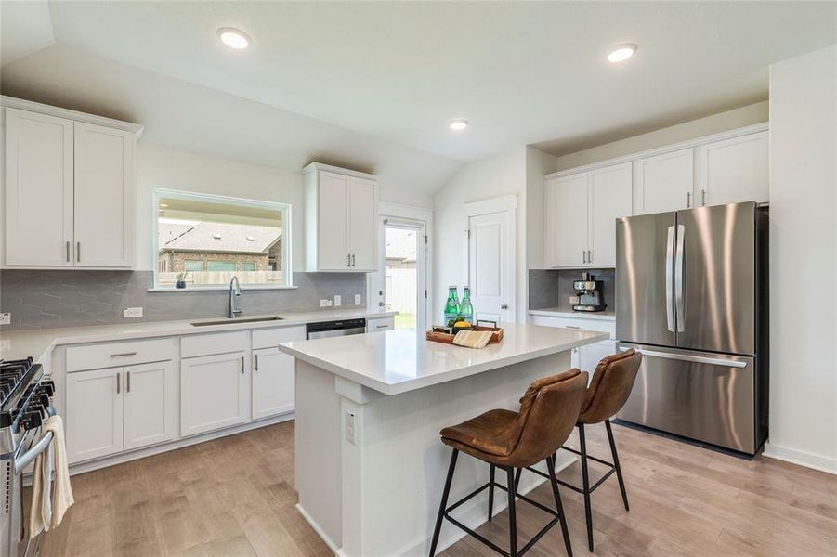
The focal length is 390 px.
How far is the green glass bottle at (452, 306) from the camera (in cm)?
242.4
